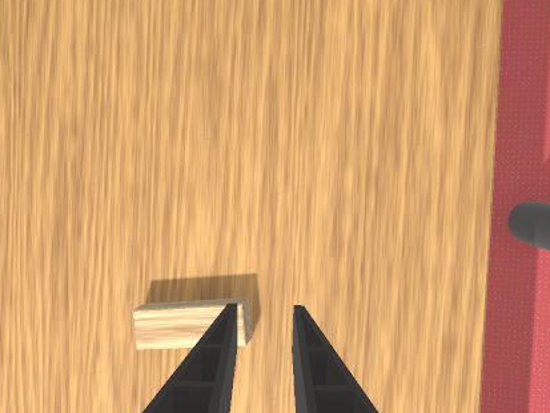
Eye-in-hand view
The camera is separated from the block at (185, 323) by 40.3 cm.
The spot at (540, 156) is at a depth of 103.4 cm.
From the lens, the spot at (31, 201) is about 45.2 cm away.
Comparing the spot at (189, 292) with the spot at (529, 3), the nearer to the camera is the spot at (189, 292).
The distance of the block at (185, 323) from the spot at (540, 156) is about 92.1 cm.
The distance of the spot at (189, 292) from the spot at (477, 19) is about 32.7 cm.
The distance between the lens and the spot at (232, 412) is 42.6 cm.
Straight-line distance, the spot at (31, 201) to the spot at (529, 3): 105.1 cm.
